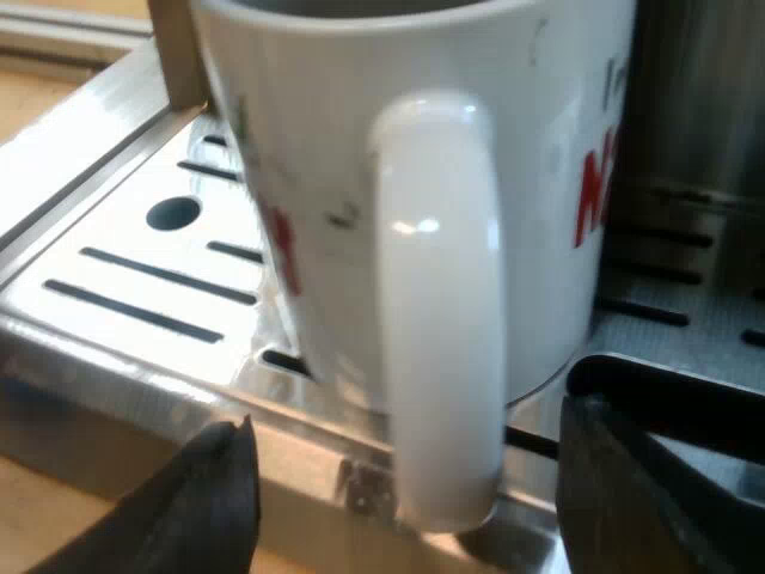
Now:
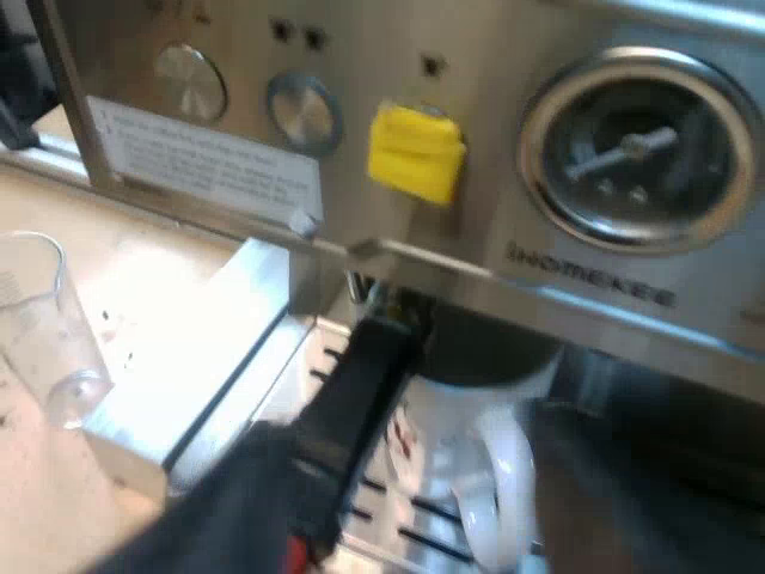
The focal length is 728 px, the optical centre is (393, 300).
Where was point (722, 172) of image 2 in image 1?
out of view
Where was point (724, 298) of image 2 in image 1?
out of view
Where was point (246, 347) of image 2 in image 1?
[106, 153]
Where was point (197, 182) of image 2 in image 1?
out of view
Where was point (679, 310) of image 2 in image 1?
out of view
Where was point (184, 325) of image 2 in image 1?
[31, 139]
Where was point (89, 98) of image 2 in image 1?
out of view
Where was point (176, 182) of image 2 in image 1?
out of view
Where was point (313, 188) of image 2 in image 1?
out of view
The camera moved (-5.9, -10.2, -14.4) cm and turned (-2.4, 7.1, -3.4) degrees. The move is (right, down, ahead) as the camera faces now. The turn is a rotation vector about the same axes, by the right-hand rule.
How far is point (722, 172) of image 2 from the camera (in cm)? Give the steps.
In image 1: out of view, so can't triangulate
Depth ≈ 14.3 cm
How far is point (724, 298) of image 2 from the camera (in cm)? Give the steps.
In image 1: out of view, so can't triangulate
Depth ≈ 16.3 cm
